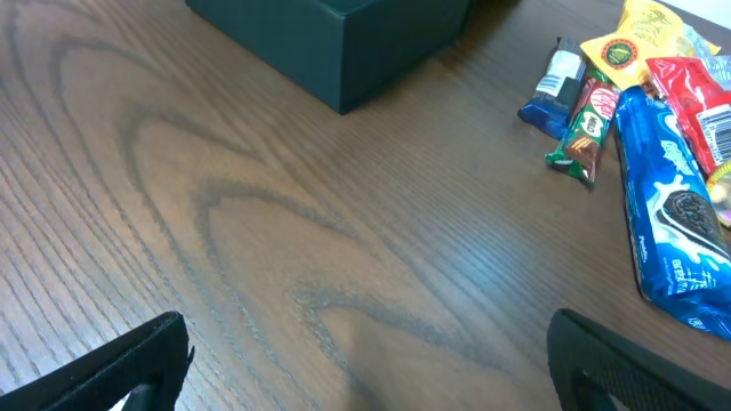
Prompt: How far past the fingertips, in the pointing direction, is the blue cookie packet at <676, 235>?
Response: ~11.0 centimeters

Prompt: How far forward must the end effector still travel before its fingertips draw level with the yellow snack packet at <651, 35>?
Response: ~29.7 centimeters

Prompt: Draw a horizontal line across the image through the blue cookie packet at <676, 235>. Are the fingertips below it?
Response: yes

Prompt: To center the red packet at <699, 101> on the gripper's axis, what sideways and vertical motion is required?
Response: right by 26.3 centimeters and up by 2.5 centimeters

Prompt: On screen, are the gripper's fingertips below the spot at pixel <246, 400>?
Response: no

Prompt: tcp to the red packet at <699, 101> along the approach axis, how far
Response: ~22.6 centimeters

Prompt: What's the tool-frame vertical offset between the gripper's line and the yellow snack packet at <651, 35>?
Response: up by 7.2 centimeters

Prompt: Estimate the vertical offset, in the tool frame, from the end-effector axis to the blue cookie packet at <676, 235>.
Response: down by 3.1 centimeters

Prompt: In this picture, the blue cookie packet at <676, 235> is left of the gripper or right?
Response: right

